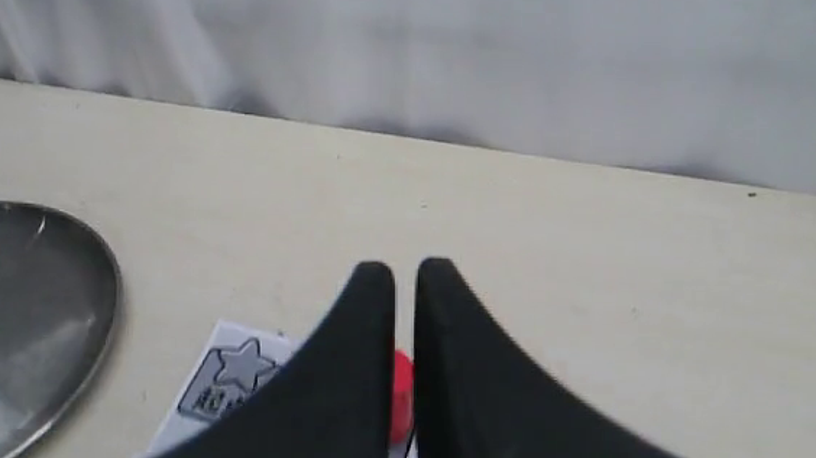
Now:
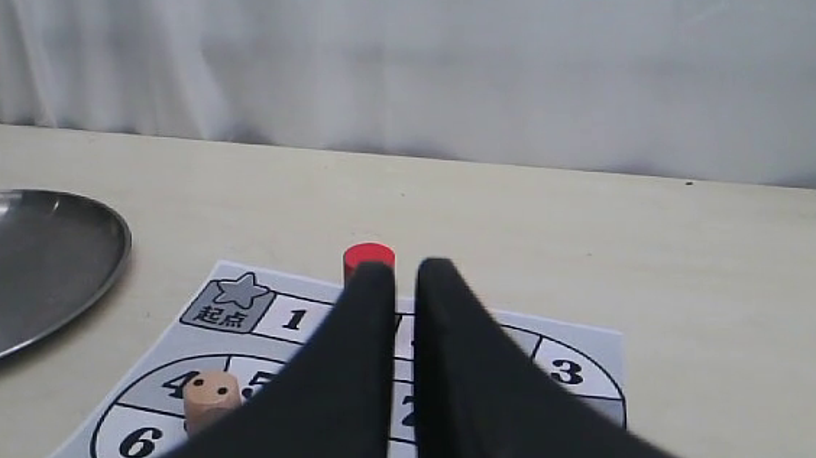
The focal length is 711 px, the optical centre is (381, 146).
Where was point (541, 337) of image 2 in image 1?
hidden
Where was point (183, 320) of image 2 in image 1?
[181, 407]
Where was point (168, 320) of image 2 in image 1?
[165, 407]
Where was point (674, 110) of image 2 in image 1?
[743, 113]
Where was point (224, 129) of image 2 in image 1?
[224, 95]
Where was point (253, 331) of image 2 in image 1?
hidden
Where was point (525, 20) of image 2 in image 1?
[578, 4]
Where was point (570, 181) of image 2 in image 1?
[612, 184]
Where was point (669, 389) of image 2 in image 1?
out of view
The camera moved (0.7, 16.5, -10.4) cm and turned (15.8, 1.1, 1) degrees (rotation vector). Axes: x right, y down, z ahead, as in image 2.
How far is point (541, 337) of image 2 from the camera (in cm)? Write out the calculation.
In image 1: hidden, so can't triangulate
Estimated depth ~ 47.4 cm
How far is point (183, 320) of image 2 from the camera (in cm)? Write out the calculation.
In image 1: (181, 407)
Lens distortion: small
Without the rotation = (181, 407) rotated by (-15.8, -1.1, -1) degrees = (140, 669)
Shift in y = 669 - 320 = 349 px
Pixels from centre = 669 - 146 = 523 px
Depth = (focal length * move down - pixels from centre * move ahead) / shift = (711 * 16.5 - 523 * (-10.4)) / 349 = (11731.5 - (-5439.2)) / 349 = 17170.7 / 349 = 49.2 cm
